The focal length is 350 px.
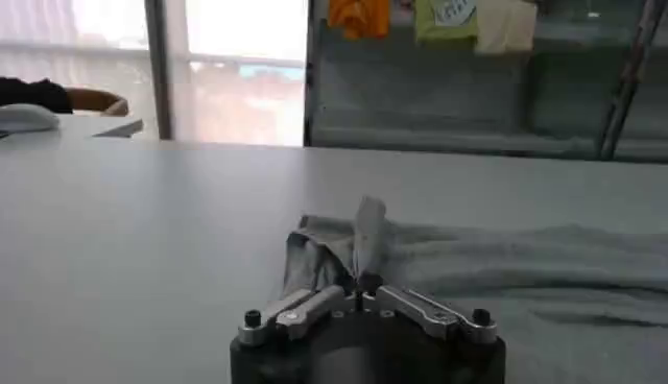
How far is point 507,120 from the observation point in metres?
1.206

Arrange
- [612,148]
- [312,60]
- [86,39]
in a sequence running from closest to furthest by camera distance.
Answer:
1. [312,60]
2. [612,148]
3. [86,39]

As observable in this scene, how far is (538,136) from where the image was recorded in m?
1.214

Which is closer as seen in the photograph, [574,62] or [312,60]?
[312,60]

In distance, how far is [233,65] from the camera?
1610mm

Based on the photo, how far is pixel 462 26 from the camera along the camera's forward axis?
103.9 centimetres

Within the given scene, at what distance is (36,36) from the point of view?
155.9 centimetres

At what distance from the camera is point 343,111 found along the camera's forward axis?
1.119 m

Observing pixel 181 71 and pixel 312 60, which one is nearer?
pixel 312 60

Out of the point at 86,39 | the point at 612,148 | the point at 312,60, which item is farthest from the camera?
the point at 86,39

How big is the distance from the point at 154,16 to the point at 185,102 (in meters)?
0.384

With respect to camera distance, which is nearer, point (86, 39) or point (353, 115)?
point (353, 115)

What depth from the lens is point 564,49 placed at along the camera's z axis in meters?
1.137

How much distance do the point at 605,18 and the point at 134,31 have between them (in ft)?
6.072

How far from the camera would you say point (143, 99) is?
167.8cm

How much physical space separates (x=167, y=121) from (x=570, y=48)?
5.600 feet

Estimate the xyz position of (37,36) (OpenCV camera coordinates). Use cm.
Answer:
(-135.6, -73.1, 156.0)

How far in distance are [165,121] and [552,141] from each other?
66.49 inches

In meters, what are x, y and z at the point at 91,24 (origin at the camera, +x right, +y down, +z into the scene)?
(-1.106, -0.780, 1.548)

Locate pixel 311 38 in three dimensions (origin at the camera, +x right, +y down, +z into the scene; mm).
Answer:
(-64, -430, 931)

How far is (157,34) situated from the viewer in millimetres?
1547

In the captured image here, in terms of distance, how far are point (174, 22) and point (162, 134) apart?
52.4cm

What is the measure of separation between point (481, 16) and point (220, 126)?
4.076 feet
